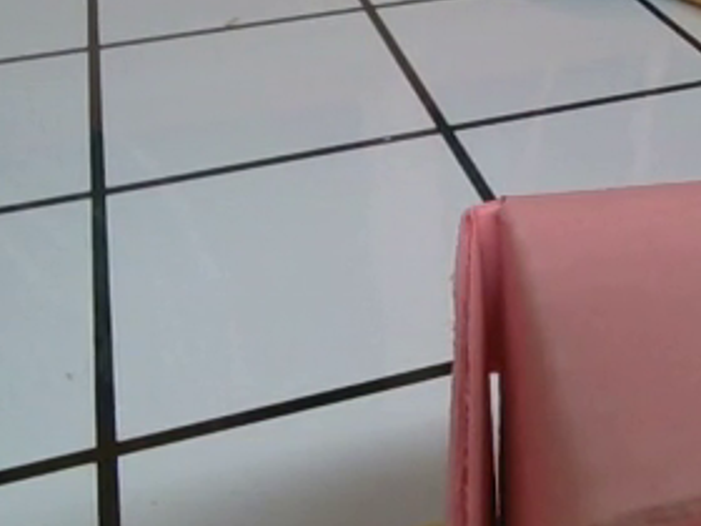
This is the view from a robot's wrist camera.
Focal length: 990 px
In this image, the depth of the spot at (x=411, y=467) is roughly 19 centimeters.
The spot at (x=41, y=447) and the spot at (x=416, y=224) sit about 10 centimeters from each other.
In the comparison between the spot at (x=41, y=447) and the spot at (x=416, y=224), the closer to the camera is the spot at (x=41, y=447).
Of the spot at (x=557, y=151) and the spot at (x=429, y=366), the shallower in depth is the spot at (x=429, y=366).
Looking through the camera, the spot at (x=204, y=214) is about 27 centimeters away.
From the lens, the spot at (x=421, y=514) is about 18 centimeters away.
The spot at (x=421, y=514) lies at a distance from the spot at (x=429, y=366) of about 4 centimeters.
